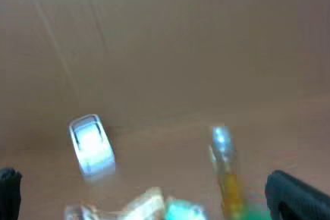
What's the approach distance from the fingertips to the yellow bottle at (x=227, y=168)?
The along-axis distance from the fingertips to the yellow bottle at (x=227, y=168) works out to 23.6cm.
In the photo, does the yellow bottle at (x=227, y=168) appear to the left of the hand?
No
